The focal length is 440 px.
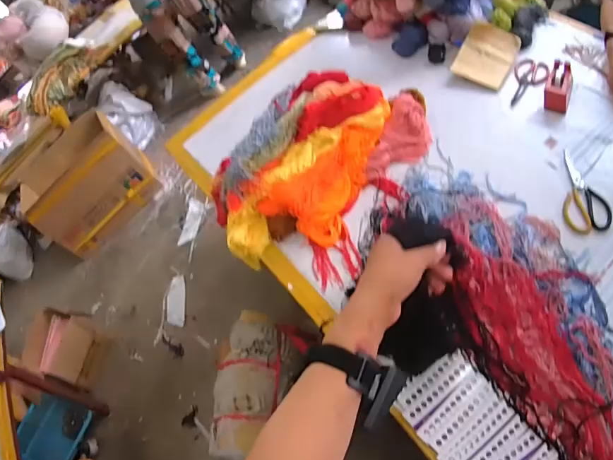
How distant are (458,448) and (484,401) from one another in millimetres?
92

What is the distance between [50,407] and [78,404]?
0.474 feet

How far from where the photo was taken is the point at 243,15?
12.229ft

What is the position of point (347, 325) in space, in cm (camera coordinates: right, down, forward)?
(4.0, 8.8, 39.9)

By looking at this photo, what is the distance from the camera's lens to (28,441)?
160.3cm

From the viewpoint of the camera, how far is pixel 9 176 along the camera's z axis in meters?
2.538

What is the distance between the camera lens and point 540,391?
2.037 feet

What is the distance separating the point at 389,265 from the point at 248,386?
78.6cm

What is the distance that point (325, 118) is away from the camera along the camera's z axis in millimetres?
996

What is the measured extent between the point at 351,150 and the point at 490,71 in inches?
18.75

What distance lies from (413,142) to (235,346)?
70.4 cm

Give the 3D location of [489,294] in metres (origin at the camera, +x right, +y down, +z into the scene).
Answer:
(0.340, 0.109, 0.745)

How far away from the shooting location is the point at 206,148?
4.473 ft

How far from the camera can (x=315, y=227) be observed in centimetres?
97.7

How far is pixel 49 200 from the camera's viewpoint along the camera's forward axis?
216.2 cm

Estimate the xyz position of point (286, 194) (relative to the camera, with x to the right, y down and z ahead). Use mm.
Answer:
(-43, -80, 972)

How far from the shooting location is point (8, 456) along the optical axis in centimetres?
100.1
